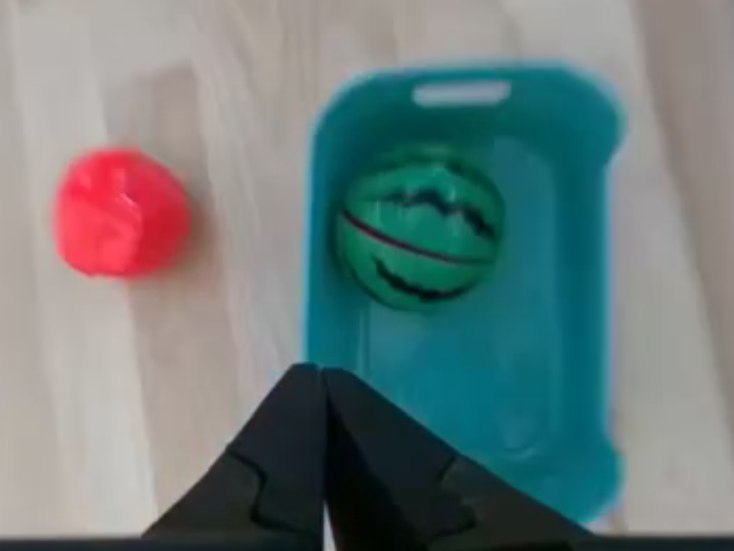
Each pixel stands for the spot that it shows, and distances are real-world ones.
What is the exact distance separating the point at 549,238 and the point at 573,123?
0.163 feet

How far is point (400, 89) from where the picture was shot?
24.8 centimetres

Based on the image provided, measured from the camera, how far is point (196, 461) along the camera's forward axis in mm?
293

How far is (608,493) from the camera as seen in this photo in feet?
0.718

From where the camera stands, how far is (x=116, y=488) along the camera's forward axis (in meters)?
0.296

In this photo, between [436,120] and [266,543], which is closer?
[266,543]

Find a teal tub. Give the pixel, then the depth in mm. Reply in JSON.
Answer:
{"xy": [579, 352], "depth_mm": 273}

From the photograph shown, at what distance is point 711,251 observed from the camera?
0.279 m

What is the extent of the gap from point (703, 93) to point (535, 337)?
4.49 inches

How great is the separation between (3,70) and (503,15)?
0.793ft

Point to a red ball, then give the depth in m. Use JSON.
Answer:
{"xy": [123, 215], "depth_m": 0.255}

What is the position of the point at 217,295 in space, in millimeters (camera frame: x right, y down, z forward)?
(-67, 9, 299)

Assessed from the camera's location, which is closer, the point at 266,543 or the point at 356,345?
the point at 266,543

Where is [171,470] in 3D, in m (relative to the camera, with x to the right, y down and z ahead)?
(-0.088, 0.087, 0.294)

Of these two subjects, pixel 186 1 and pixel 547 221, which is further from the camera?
pixel 186 1

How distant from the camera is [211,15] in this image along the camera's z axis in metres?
0.313

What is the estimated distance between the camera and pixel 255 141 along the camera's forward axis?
30.4 centimetres

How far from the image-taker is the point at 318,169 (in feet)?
0.804

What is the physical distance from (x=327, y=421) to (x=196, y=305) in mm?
226
